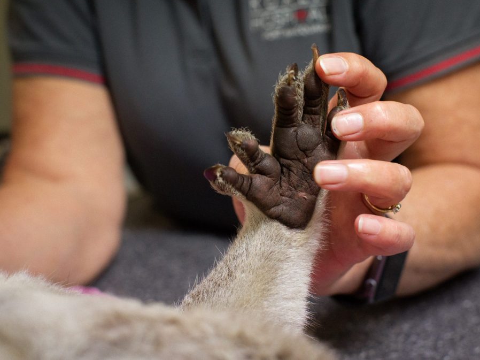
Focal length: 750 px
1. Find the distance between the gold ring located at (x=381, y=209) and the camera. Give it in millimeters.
Approximately 337 millimeters.
